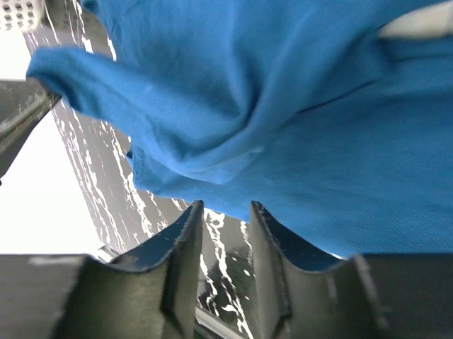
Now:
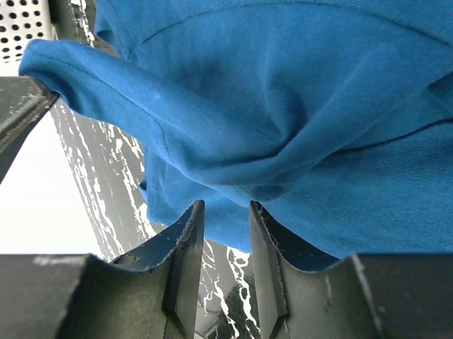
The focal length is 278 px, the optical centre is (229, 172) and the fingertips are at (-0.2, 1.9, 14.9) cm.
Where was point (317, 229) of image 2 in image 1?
[276, 185]
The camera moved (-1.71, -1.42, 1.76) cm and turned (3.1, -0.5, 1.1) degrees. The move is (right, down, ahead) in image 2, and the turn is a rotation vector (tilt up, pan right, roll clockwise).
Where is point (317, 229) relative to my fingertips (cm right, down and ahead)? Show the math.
In image 1: (276, 185)
Lens distortion: small
Corrected for the turn = (276, 185) rotated by (-3.1, 0.5, -1.1) degrees = (279, 199)
Disparity in x = 279 − 317 = -38 px
Pixels from centre = 279 − 229 = 50 px
Depth = (focal length × move right − pixels from centre × move ahead) ÷ disparity = (278 × (-1.71) − 50 × 1.76) ÷ (-38) = (-475.38 − 88) ÷ (-38) = -563.38 ÷ (-38) = 14.8 cm
Right of the camera = (x − centre x) × depth ÷ focal length = (317 − 229) × 14.8 ÷ 278 = 4.7 cm
Down from the camera = (y − centre y) × depth ÷ focal length = (229 − 172) × 14.8 ÷ 278 = 3.0 cm
Offset = (right, down, depth) − fingertips = (4.7, 3.0, 14.8) − (-0.2, 1.9, 14.9) = (4.9, 1.1, -0.1) cm
Is that point where the fingertips would close? maybe
